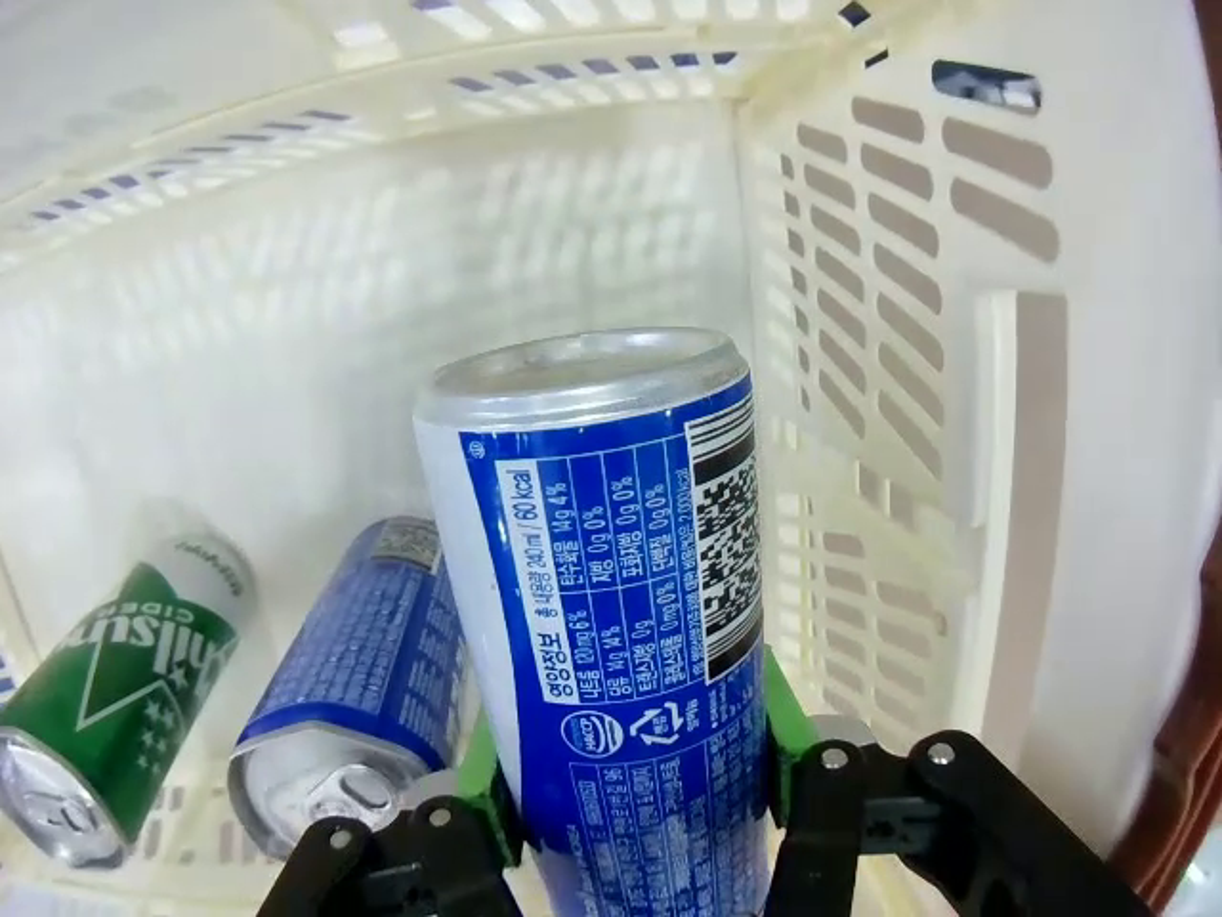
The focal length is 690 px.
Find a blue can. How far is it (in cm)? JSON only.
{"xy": [615, 631], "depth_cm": 9.0}
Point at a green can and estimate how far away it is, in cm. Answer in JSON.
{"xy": [115, 679], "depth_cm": 15.2}
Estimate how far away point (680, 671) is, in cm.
9.4
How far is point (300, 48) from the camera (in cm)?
10.0
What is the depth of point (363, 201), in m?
0.206
